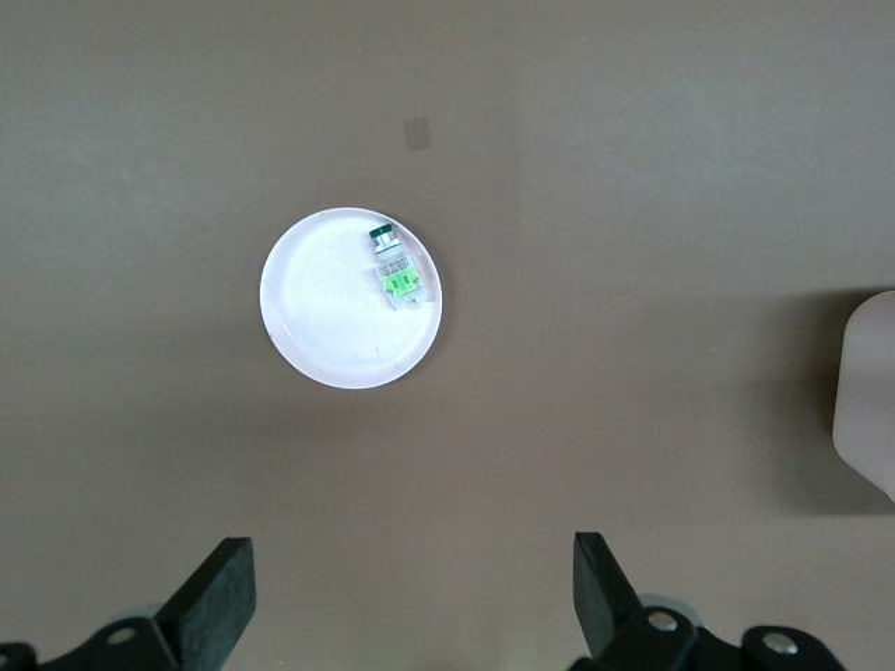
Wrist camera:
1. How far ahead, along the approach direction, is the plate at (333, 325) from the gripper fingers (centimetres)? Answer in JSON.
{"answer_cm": 40.6}
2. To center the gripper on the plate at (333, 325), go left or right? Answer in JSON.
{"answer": "left"}
